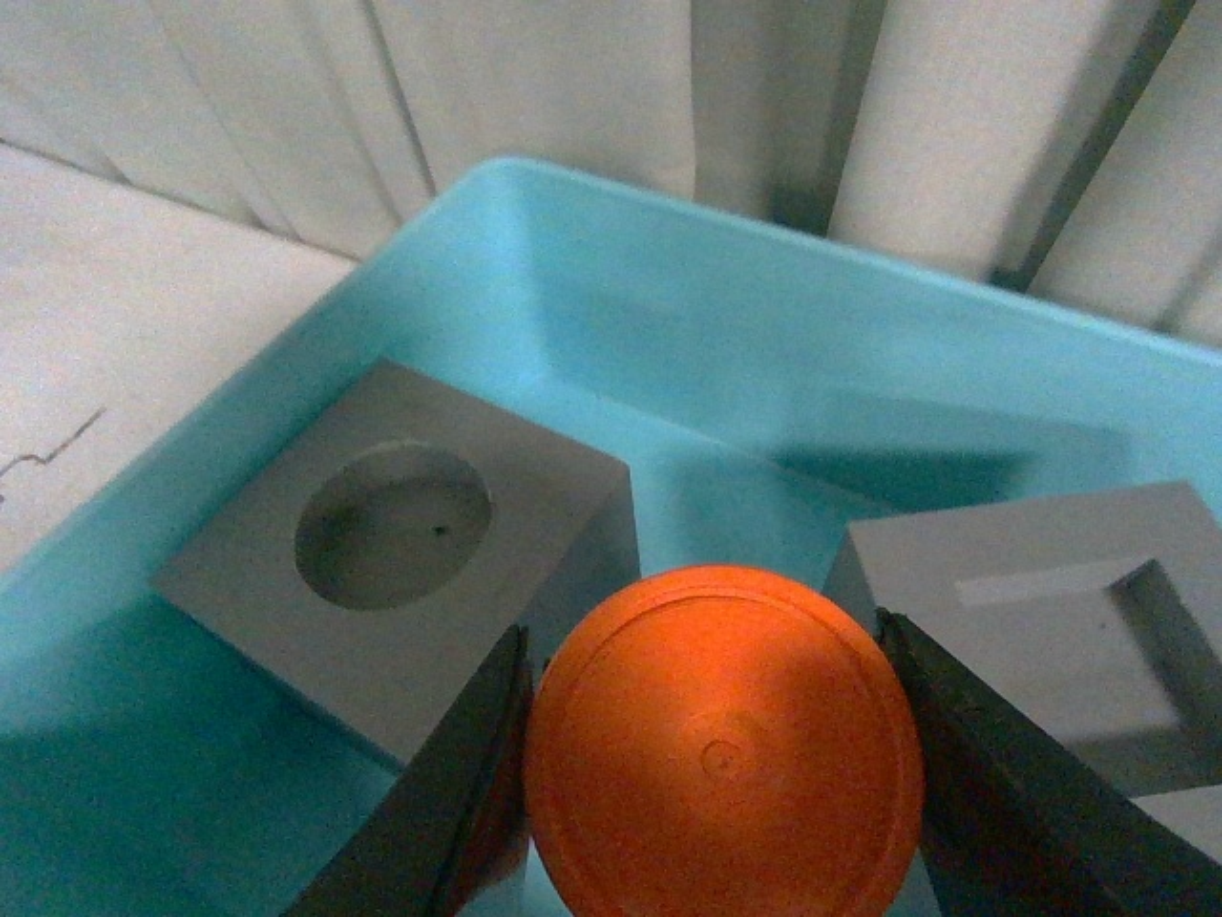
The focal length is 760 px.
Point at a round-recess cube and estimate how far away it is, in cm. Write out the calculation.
Position in the image: (390, 545)
Endpoints: (284, 683), (545, 428)
Apparent size = sqrt((545 - 284)^2 + (683 - 428)^2) = 365 px
True size: about 8.7 cm
Distance from the camera = focal length * true size / apparent size = 760 * 8.7 / 365 = 18.1 cm
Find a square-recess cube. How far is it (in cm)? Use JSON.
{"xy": [1070, 614], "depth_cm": 17.0}
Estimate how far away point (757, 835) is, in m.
0.081
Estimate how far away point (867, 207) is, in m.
0.213
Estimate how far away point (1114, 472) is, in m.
0.212
